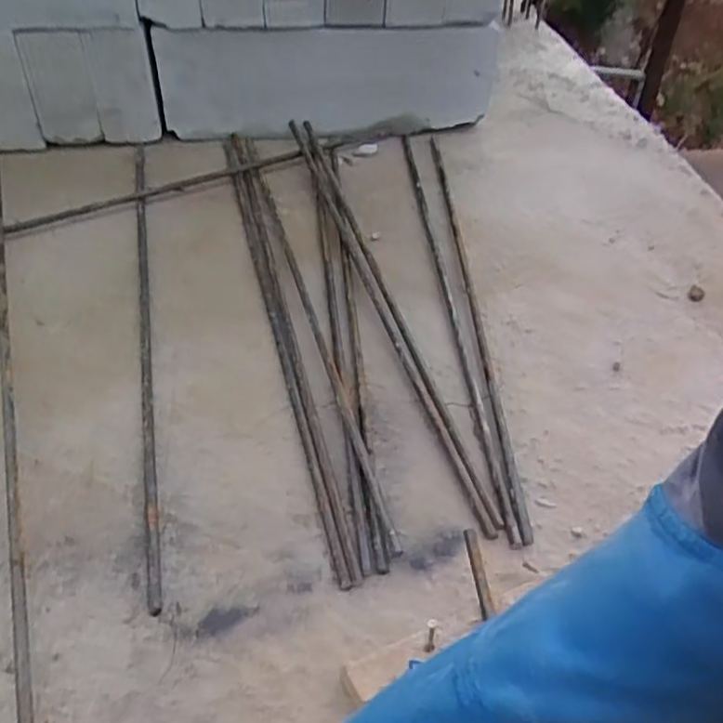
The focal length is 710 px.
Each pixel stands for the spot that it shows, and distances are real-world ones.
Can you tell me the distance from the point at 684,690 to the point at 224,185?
1.100 meters

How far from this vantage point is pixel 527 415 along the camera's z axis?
0.845 meters

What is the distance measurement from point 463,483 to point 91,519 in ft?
1.260

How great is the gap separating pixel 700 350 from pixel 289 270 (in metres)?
0.577

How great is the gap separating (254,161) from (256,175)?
2.38 inches

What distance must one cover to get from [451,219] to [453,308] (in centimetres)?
21.1

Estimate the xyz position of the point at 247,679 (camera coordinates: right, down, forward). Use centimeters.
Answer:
(-9.7, 27.1, 60.4)

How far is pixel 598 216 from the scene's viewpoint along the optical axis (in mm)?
1174

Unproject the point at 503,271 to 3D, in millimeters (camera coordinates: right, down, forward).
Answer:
(206, -131, 1033)

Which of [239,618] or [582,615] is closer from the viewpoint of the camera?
[582,615]

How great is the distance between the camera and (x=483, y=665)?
0.324 metres

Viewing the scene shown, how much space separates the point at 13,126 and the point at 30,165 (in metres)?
0.108

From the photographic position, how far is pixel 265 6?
4.108ft

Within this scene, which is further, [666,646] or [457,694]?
[457,694]

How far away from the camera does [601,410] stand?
0.866m

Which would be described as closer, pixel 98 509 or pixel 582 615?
pixel 582 615

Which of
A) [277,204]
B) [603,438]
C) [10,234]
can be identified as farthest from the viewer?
[277,204]

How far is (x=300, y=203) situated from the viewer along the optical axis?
1176 millimetres

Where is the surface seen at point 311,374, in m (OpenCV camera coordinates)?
(-0.061, 0.017, 0.875)

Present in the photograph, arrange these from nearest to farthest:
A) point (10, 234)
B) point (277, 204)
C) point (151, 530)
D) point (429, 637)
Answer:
point (429, 637) < point (151, 530) < point (10, 234) < point (277, 204)

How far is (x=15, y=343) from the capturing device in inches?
34.40

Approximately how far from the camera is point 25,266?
3.276 ft

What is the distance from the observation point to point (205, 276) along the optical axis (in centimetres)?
101.0
